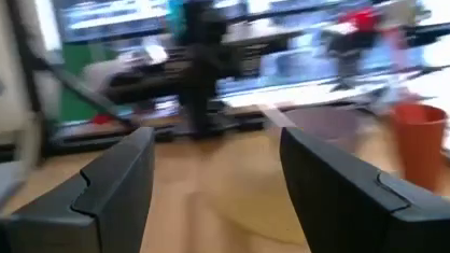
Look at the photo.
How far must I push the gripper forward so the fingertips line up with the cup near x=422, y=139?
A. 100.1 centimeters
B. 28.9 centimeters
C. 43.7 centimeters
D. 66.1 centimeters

B.

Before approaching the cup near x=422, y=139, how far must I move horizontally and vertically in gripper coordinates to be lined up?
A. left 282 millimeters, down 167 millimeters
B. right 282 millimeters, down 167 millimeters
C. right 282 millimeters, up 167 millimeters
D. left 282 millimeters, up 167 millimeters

B.

